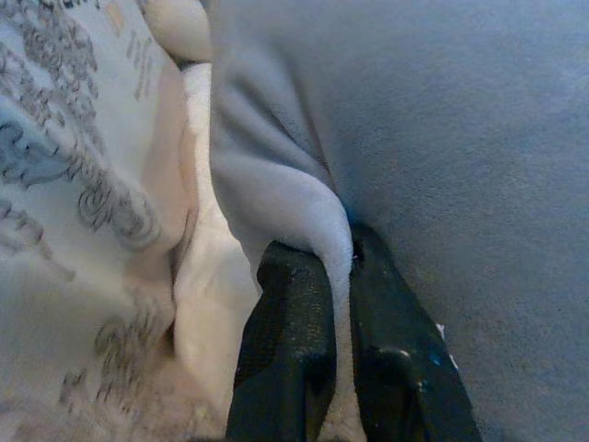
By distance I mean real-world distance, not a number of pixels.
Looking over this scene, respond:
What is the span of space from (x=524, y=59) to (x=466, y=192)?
0.101 ft

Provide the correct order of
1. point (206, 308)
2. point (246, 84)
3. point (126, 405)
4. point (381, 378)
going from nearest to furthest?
point (381, 378) < point (246, 84) < point (126, 405) < point (206, 308)

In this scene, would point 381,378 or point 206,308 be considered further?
point 206,308

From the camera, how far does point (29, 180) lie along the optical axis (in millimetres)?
224

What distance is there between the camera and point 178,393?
0.33 metres

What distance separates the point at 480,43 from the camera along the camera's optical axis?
82 mm

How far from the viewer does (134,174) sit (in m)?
0.45

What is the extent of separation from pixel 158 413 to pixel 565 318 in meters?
0.29

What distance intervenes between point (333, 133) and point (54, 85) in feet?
1.07

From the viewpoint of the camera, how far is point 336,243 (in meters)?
0.08

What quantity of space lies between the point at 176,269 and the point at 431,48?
0.41m

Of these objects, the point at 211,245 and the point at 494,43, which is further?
the point at 211,245

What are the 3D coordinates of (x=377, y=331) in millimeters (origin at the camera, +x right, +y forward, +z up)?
(13, 63, -18)

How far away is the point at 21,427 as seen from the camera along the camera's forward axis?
0.18m

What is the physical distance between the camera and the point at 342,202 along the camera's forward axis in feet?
0.31

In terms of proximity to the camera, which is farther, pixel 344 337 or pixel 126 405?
pixel 126 405

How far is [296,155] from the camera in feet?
0.32

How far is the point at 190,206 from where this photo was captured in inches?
21.23

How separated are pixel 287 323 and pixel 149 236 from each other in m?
0.38

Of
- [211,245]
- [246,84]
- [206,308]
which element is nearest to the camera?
[246,84]

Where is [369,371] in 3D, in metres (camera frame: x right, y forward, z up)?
(0.011, 0.062, -0.024)

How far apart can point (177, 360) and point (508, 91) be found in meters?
0.35

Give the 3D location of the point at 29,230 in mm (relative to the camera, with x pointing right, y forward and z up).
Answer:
(-147, 208, -4)
